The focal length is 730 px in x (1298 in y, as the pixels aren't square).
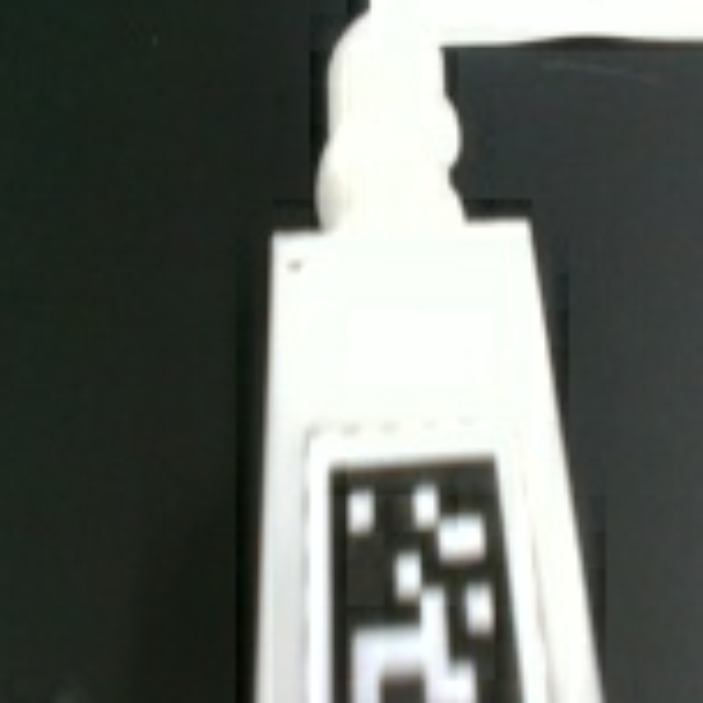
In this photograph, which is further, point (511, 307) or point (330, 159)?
point (330, 159)

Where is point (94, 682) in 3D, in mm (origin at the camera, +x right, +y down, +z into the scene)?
(-40, 29, 113)

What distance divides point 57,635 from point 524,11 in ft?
0.419

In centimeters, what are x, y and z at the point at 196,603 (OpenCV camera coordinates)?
(-2.5, 2.3, 11.7)

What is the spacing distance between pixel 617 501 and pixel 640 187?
4.7 cm

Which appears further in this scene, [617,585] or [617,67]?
[617,67]

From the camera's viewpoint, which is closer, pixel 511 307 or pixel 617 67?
pixel 511 307

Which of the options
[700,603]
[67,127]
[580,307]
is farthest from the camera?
[67,127]

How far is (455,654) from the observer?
0.254 feet

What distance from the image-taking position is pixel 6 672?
0.113 meters

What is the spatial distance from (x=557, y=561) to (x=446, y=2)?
0.373 ft

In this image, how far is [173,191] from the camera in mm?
154

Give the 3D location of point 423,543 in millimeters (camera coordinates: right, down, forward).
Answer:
(8, 12, 83)

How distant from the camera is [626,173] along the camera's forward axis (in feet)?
0.505

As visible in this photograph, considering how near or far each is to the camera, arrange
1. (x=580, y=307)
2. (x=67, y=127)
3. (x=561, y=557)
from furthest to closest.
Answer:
(x=67, y=127) > (x=580, y=307) > (x=561, y=557)

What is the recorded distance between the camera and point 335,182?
0.116m

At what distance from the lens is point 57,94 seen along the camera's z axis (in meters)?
0.167

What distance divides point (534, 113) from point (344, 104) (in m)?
0.058

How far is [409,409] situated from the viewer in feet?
0.295

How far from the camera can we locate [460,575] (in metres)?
0.081

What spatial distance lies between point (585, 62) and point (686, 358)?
0.051m

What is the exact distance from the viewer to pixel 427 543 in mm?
83

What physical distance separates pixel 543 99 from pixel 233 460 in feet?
0.277
